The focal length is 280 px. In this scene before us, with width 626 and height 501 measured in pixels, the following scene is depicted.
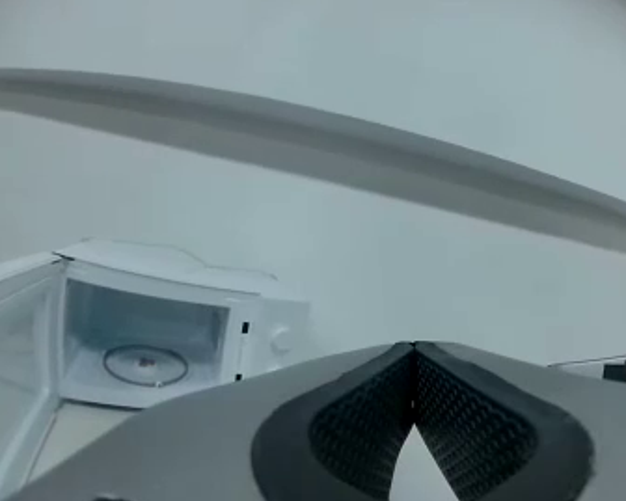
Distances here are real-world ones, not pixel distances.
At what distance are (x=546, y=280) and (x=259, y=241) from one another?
0.971 metres

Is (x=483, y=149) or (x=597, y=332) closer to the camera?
(x=483, y=149)

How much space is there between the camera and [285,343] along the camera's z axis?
1.792ft

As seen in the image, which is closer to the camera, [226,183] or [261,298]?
[261,298]

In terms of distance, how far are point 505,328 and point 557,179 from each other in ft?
1.740

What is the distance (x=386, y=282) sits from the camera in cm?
83.3

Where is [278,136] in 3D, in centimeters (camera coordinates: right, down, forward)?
(-12.4, -35.8, 88.6)

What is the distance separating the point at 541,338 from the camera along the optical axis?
0.756m

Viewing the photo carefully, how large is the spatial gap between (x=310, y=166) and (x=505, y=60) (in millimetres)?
744

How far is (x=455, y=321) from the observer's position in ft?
2.632

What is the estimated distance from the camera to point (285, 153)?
88.2 cm

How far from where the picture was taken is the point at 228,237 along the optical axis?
2.959 ft

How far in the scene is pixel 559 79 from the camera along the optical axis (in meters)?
0.597

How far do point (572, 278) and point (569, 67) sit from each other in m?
0.815

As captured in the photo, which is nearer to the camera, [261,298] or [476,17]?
[261,298]

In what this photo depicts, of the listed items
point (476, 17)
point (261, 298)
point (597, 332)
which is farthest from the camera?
point (597, 332)

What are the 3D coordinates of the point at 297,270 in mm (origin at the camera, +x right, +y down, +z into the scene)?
(-48, 61, 871)

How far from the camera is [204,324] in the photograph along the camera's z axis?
74.3 cm

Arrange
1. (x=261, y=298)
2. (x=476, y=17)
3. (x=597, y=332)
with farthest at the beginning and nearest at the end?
(x=597, y=332) > (x=476, y=17) > (x=261, y=298)

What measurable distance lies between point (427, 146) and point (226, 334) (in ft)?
2.265

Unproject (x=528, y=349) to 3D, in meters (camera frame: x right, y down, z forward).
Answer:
(0.701, 0.376, 0.764)

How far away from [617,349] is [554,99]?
1066mm

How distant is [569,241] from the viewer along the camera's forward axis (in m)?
0.736
